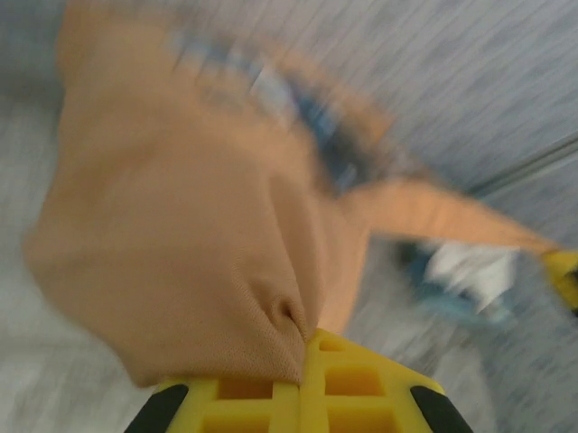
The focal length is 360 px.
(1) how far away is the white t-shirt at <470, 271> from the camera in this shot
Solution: 68.8 centimetres
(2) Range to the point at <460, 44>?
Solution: 53.1 centimetres
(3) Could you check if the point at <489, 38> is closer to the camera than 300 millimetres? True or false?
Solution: false
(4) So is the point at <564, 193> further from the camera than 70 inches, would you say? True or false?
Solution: false
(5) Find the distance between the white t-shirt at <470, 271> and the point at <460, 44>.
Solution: 41.0 centimetres
